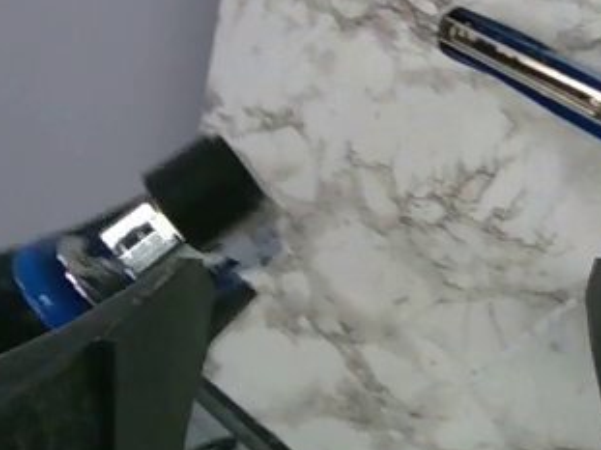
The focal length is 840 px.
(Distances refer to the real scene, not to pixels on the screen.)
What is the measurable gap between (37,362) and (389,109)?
1.468 feet

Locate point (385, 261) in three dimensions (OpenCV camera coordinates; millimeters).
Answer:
(55, 23, 527)

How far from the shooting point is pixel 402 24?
20.70 inches

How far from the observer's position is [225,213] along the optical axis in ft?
0.74

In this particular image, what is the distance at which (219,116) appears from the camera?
2.463 feet

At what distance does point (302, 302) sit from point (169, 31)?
320 mm

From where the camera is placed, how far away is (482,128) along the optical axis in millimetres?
457

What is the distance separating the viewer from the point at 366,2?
1.845 ft

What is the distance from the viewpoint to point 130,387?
117 millimetres

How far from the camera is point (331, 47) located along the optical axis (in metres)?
0.60

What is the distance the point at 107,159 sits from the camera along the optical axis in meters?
0.79

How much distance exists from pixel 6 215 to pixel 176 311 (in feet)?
2.18

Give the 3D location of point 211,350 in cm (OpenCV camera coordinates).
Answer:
(-7.0, 10.4, 72.7)

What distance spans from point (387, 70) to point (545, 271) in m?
0.19

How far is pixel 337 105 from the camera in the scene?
586 millimetres

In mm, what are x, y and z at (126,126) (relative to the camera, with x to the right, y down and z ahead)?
(-154, -91, 792)

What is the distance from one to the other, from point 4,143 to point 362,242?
357mm

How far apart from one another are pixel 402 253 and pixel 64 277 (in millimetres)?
307
